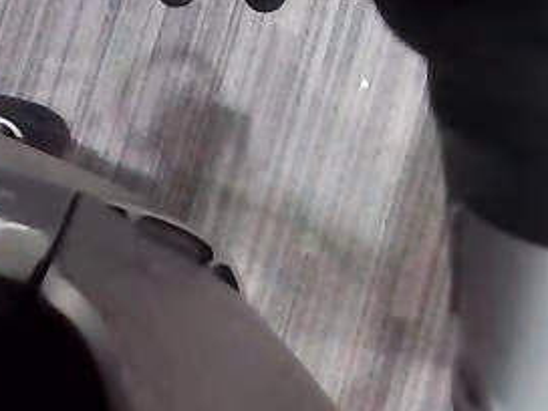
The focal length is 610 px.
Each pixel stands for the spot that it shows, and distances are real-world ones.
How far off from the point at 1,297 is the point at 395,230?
0.469 m

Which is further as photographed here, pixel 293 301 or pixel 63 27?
pixel 293 301

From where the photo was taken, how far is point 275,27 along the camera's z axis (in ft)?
1.758

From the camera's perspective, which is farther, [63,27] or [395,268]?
[395,268]

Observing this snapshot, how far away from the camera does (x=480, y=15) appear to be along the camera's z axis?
0.066 m

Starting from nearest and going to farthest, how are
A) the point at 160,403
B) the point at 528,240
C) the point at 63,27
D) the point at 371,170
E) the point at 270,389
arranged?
the point at 528,240 → the point at 160,403 → the point at 270,389 → the point at 63,27 → the point at 371,170

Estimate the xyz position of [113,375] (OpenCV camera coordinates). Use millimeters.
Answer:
(-35, 36, 134)

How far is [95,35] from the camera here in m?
0.511

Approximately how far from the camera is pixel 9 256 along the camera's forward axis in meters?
0.159

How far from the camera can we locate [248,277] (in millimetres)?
564

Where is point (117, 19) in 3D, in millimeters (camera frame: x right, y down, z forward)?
(-137, -163, 513)

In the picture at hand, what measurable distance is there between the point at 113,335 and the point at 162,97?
1.345 feet

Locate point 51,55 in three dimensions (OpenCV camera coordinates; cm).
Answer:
(-19.3, -13.0, 50.7)

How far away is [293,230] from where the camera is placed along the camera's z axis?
565 mm

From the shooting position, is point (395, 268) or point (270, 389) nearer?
point (270, 389)

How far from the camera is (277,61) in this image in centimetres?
54.0

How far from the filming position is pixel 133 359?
139 mm

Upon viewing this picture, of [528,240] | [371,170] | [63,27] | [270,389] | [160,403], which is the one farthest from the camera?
[371,170]

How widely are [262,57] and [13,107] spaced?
220 mm

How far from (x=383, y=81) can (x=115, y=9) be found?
9.87 inches

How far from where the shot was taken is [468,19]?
0.219ft

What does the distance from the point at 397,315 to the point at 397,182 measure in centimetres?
12.6

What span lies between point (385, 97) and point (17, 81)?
329mm
